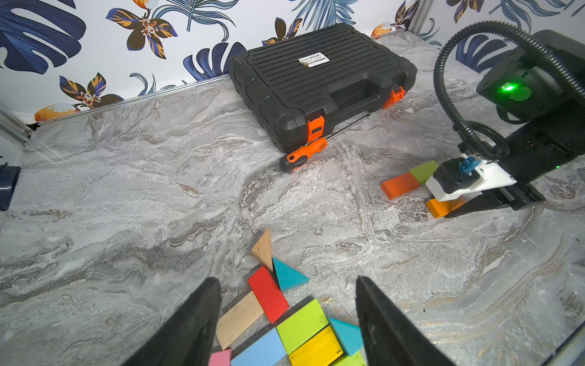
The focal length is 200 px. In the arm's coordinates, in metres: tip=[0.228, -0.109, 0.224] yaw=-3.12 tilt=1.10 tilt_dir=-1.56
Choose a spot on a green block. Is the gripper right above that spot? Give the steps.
Green block: pixel (307, 321)
Where the gripper would land: (286, 317)
Error right in the image ≈ 0.027 m
Error up in the image ≈ -0.004 m
Image right, in the arm's axes = (cos(yaw), sin(yaw)) = (cos(-3.12), sin(-3.12)) = (-1.000, -0.022)
Image up, in the arm's axes = (-sin(yaw), cos(yaw)) = (0.022, -1.000)
Move = error right × image right + error up × image up = 0.027 × (-1.000, -0.022) + (-0.004) × (0.022, -1.000) = (-0.027, 0.003) m
Goal = tip + move = (0.228, -0.109) + (-0.027, 0.003) = (0.201, -0.106) m
Length of the move = √((-0.027)² + 0.003²) = 0.027 m
Lined up (within 0.02 m)? 0.027 ≥ 0.02, so no
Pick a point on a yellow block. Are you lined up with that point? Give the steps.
Yellow block: pixel (320, 351)
Where the gripper would land: (286, 317)
Error right in the image ≈ 0.040 m
Error up in the image ≈ -0.032 m
Image right, in the arm's axes = (cos(yaw), sin(yaw)) = (cos(-3.12), sin(-3.12)) = (-1.000, -0.022)
Image up, in the arm's axes = (-sin(yaw), cos(yaw)) = (0.022, -1.000)
Move = error right × image right + error up × image up = 0.040 × (-1.000, -0.022) + (-0.032) × (0.022, -1.000) = (-0.041, 0.031) m
Goal = tip + move = (0.228, -0.109) + (-0.041, 0.031) = (0.187, -0.078) m
Length of the move = √((-0.041)² + 0.031²) = 0.051 m
Lined up (within 0.02 m)? 0.051 ≥ 0.02, so no
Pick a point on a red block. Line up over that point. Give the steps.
Red block: pixel (269, 295)
Where the gripper would land: (286, 317)
Error right in the image ≈ -0.023 m
Error up in the image ≈ 0.022 m
Image right, in the arm's axes = (cos(yaw), sin(yaw)) = (cos(-3.12), sin(-3.12)) = (-1.000, -0.022)
Image up, in the arm's axes = (-sin(yaw), cos(yaw)) = (0.022, -1.000)
Move = error right × image right + error up × image up = -0.023 × (-1.000, -0.022) + 0.022 × (0.022, -1.000) = (0.023, -0.021) m
Goal = tip + move = (0.228, -0.109) + (0.023, -0.021) = (0.251, -0.130) m
Length of the move = √(0.023² + (-0.021)²) = 0.031 m
Lined up before the move (within 0.02 m)? 0.031 ≥ 0.02, so no
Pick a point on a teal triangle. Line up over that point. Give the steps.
Teal triangle: pixel (291, 278)
Where the gripper would land: (286, 317)
Error right in the image ≈ 0.007 m
Error up in the image ≈ 0.041 m
Image right, in the arm's axes = (cos(yaw), sin(yaw)) = (cos(-3.12), sin(-3.12)) = (-1.000, -0.022)
Image up, in the arm's axes = (-sin(yaw), cos(yaw)) = (0.022, -1.000)
Move = error right × image right + error up × image up = 0.007 × (-1.000, -0.022) + 0.041 × (0.022, -1.000) = (-0.006, -0.041) m
Goal = tip + move = (0.228, -0.109) + (-0.006, -0.041) = (0.222, -0.150) m
Length of the move = √((-0.006)² + (-0.041)²) = 0.041 m
Lined up before the move (within 0.02 m)? 0.041 ≥ 0.02, so no
